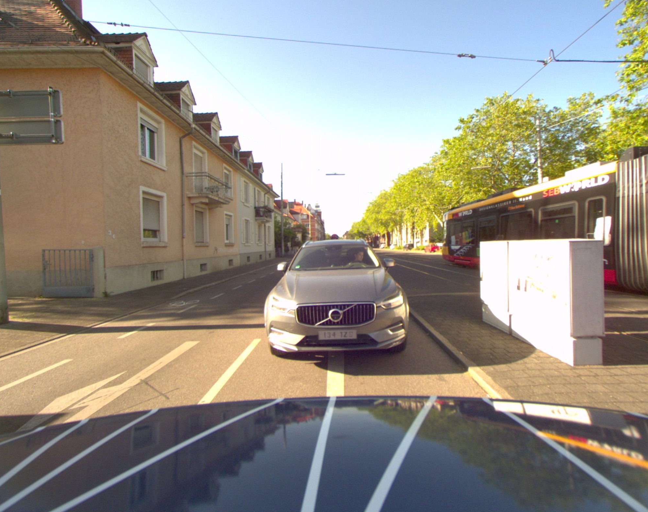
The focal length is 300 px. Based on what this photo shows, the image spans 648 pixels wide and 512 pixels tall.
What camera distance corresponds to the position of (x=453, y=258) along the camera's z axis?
16.6 metres

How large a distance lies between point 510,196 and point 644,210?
4925 mm

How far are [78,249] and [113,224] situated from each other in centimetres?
122

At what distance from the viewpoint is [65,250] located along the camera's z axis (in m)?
9.55

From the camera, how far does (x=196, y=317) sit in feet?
24.7

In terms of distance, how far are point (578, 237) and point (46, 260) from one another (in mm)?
17864

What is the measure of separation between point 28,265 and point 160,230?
4.14m

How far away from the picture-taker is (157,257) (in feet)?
40.3

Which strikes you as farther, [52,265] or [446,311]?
[52,265]

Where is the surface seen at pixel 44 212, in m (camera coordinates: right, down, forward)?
(-8.70, -1.35, 9.52)

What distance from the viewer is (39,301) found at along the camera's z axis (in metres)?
9.35

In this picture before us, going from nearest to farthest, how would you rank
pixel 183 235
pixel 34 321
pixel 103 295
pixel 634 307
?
pixel 634 307 < pixel 34 321 < pixel 103 295 < pixel 183 235

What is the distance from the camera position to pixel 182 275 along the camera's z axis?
14.1m

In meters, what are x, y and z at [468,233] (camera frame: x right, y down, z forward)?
(7.22, -1.11, 14.44)

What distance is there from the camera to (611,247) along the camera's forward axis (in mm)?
6921

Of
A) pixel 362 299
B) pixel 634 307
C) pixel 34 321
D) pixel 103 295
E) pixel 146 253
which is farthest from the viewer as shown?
pixel 146 253

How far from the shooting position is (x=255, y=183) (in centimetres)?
2690

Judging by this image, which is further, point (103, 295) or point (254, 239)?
point (254, 239)

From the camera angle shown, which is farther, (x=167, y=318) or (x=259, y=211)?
(x=259, y=211)

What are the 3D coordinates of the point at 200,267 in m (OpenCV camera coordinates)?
(-6.51, 0.60, 15.94)

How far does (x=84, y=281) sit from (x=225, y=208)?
10.9 metres

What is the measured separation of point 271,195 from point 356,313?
31548 millimetres

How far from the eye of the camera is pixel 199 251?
52.5 ft
